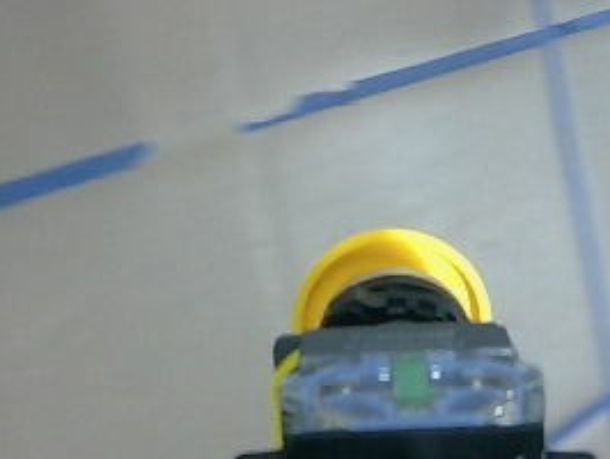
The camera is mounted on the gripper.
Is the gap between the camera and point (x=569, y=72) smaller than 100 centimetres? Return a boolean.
true
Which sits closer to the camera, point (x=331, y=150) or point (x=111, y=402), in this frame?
point (x=111, y=402)
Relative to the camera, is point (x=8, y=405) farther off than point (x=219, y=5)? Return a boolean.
false
